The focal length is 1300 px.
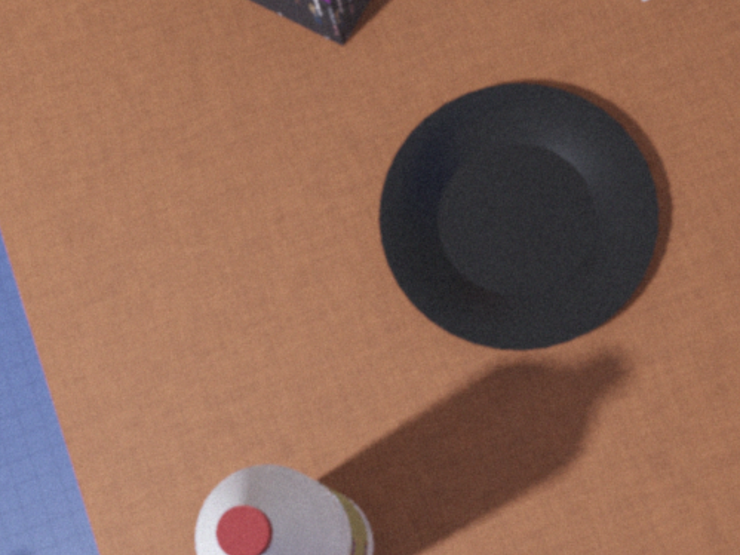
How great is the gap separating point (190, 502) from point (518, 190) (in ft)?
1.199

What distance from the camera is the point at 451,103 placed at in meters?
1.068

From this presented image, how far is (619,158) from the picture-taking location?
3.438 ft

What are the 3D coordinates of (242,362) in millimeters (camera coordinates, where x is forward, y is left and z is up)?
(1053, 104, -70)

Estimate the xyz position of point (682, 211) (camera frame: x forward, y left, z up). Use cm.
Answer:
(104.7, -25.1, 5.3)

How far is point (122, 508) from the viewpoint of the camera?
103.6 cm

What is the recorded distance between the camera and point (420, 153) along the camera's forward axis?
1065 millimetres

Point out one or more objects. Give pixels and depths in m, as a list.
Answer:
- bottle [281, 539]: 0.739 m
- plate [518, 217]: 1.055 m

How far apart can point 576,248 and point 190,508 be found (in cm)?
37.2

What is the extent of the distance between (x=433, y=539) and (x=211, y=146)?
376 millimetres

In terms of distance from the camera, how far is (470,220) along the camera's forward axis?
105.8cm

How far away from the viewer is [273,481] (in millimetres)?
775

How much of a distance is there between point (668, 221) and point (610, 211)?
0.155ft

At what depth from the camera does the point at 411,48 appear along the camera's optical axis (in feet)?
3.611

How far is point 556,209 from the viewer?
1053 mm
